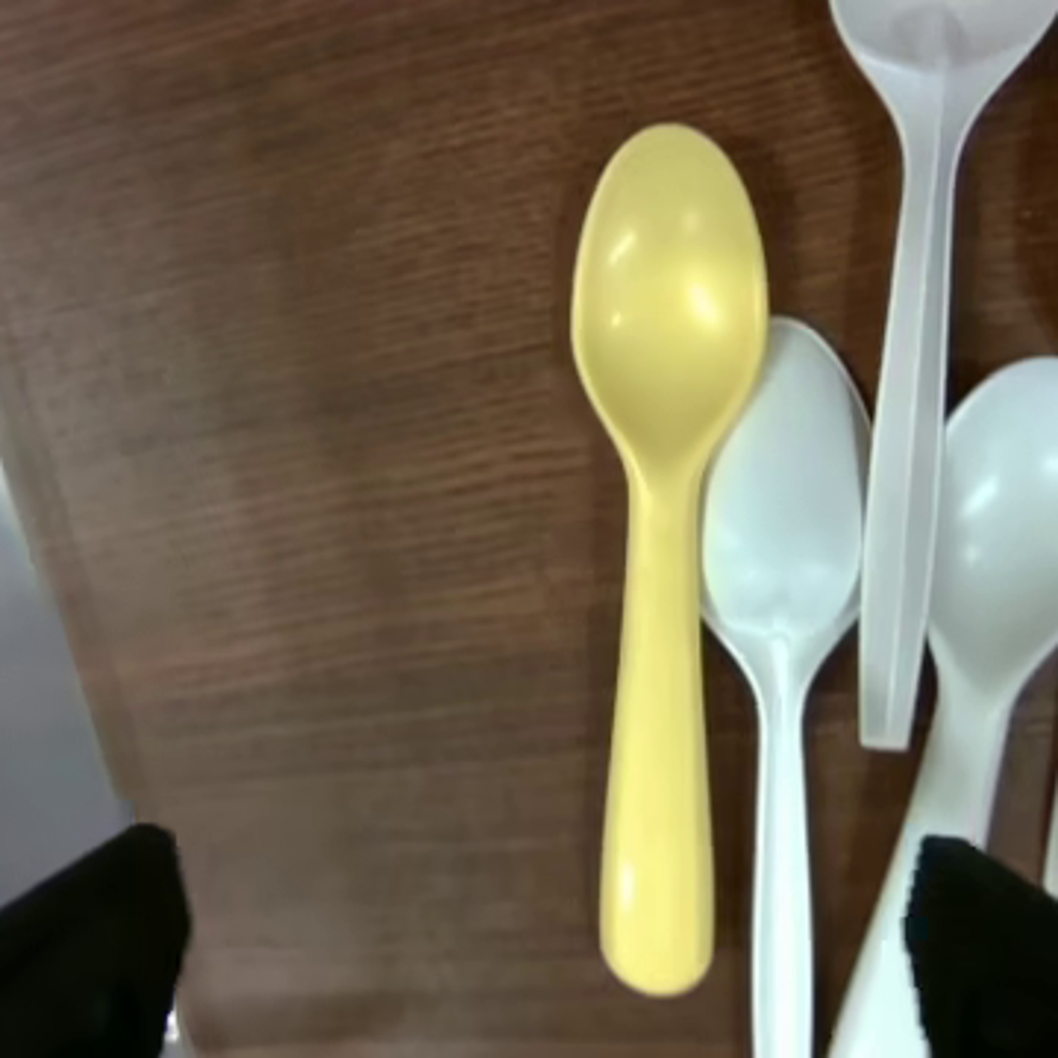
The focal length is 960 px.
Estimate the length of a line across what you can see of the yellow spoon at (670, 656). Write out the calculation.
Actual span ≈ 15.7 cm
Edge pixels: (670, 127), (670, 991)
Span in the image = 991 − 127 = 864 px
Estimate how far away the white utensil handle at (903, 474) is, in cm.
15.9
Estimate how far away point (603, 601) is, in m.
0.180
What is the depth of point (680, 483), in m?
0.165
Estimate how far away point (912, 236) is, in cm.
15.4
